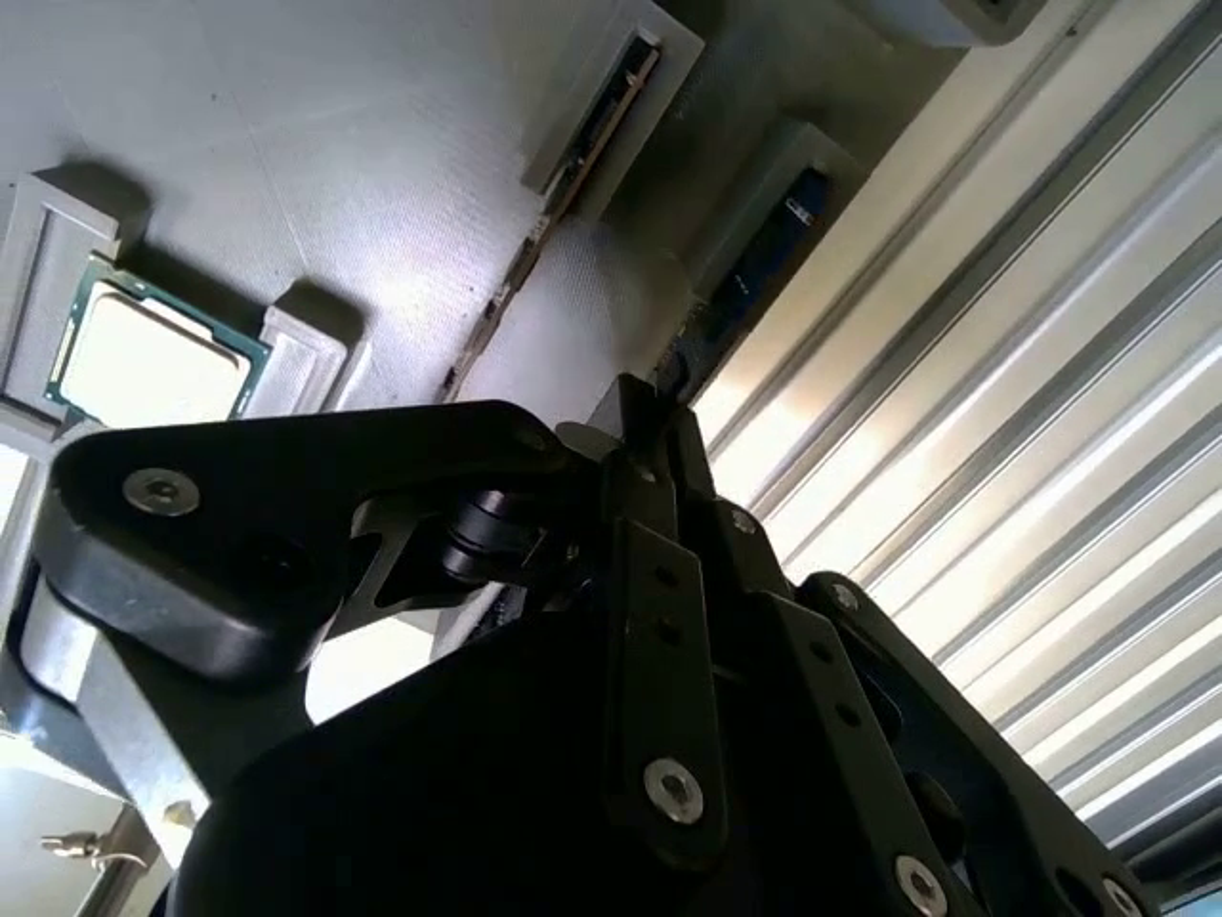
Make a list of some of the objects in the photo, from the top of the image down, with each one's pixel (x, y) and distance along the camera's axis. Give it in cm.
gray plastic holder: [596, 44], 12.6 cm
gray plastic holder: [791, 146], 13.0 cm
gray plastic holder: [63, 214], 14.2 cm
gray plastic holder: [308, 369], 16.0 cm

